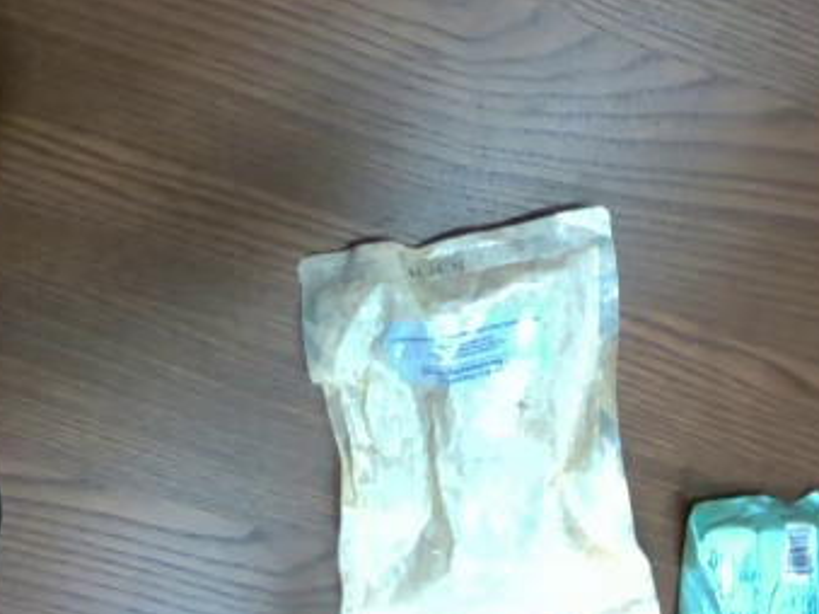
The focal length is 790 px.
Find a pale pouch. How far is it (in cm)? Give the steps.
Position in the image: (462, 327)
Edge pixels: (344, 464), (617, 429)
Size in pixels = √((617 - 344)² + (464 - 429)²) = 275 px
True size ≈ 13.4 cm
Depth = focal length × true size / size in pixels = 790 × 13.4 / 275 = 38.5 cm
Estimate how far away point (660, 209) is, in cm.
38.7
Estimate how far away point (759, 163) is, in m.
0.388
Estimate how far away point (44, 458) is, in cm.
37.9
